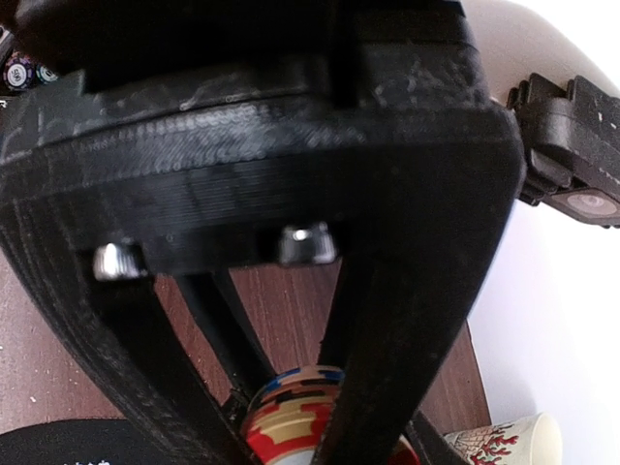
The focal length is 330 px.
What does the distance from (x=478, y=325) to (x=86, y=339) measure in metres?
0.523

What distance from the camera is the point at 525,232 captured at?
406mm

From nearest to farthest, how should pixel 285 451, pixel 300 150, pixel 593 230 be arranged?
1. pixel 300 150
2. pixel 285 451
3. pixel 593 230

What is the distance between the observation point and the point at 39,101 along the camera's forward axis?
2.6 cm

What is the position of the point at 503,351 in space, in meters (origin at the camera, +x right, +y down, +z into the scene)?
(0.279, 0.179, 0.410)

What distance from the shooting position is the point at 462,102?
1.09 inches

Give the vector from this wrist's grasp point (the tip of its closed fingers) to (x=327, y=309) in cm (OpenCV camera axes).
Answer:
(1.3, 3.2, 26.0)

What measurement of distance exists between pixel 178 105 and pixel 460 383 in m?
0.486

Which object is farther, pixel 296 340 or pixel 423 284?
pixel 296 340

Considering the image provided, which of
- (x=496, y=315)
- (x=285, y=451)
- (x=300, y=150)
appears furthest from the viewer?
(x=496, y=315)

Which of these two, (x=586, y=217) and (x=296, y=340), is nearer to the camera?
(x=586, y=217)

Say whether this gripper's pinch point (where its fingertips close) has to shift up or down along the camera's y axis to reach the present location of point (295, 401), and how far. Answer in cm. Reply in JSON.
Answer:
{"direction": "up", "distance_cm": 2.0}

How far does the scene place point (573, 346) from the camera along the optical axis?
32.2 cm

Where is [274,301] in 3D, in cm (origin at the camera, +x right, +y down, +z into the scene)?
(-4.0, 7.2, 32.5)

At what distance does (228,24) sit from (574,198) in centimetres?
9.3

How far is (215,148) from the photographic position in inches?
1.05

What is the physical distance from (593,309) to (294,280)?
0.383m

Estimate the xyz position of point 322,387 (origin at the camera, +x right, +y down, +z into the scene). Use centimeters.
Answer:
(0.2, 3.4, 6.5)

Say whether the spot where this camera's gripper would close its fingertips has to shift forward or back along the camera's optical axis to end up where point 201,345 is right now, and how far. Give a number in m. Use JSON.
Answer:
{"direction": "forward", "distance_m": 0.174}

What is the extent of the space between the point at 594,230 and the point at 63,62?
0.486 metres

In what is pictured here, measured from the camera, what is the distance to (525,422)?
253mm

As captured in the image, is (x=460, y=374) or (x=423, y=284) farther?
(x=460, y=374)

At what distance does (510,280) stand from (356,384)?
475 millimetres

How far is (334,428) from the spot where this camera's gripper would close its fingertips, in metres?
0.054

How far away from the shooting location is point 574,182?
0.065 meters

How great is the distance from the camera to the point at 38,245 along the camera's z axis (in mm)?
28

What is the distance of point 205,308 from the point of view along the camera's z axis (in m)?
0.073
